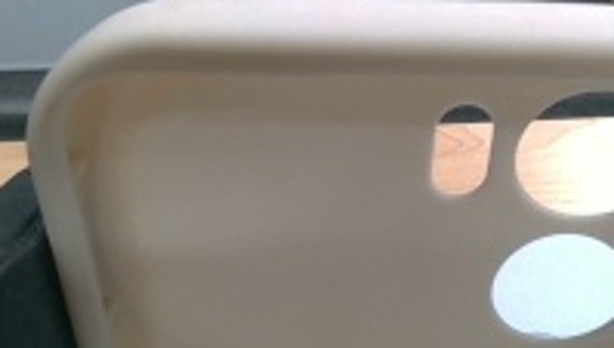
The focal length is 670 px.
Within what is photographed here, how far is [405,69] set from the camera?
0.209 feet

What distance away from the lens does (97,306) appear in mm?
80

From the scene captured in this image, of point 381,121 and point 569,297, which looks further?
point 569,297

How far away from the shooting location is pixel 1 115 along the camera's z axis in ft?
4.594

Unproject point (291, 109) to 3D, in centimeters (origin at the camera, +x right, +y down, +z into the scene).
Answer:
(-0.2, -0.7, 7.4)

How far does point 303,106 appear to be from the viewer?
73mm

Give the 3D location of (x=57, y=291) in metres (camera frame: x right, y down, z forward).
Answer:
(-0.029, 0.014, 0.079)

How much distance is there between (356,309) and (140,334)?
0.028m

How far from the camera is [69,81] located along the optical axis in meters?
0.065

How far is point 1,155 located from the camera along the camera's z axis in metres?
0.346

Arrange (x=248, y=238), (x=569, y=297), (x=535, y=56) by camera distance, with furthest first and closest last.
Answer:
(x=569, y=297) > (x=248, y=238) > (x=535, y=56)

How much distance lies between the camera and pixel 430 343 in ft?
0.301

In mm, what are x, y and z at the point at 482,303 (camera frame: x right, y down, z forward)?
(23, 17, 89)

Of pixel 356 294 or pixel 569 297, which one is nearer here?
pixel 356 294

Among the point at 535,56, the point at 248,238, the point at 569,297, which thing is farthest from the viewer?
the point at 569,297

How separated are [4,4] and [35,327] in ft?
4.510

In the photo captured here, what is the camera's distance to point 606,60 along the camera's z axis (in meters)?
0.063

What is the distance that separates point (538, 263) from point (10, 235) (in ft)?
0.783

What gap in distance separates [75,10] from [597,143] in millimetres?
1169

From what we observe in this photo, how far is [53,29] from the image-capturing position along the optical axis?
1332mm

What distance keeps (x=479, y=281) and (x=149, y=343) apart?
0.144 ft
